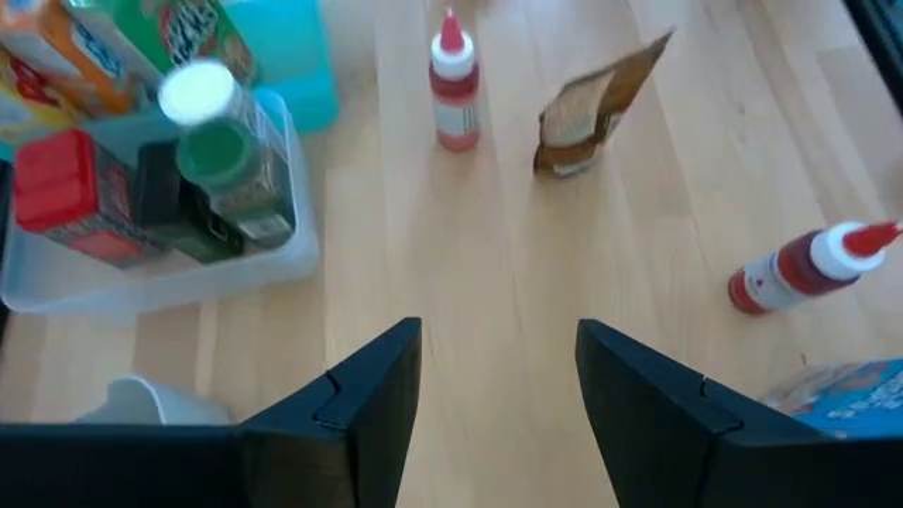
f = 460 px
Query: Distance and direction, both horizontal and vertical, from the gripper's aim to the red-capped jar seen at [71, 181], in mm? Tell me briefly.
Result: 249 mm left and 5 mm up to line up with the red-capped jar seen at [71, 181].
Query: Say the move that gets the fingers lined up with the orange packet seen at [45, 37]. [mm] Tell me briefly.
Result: Approximately 261 mm left and 88 mm up.
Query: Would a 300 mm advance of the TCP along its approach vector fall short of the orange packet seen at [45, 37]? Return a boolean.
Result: False
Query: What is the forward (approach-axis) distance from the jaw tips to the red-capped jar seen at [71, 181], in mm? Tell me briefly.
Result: I'd say 182 mm.
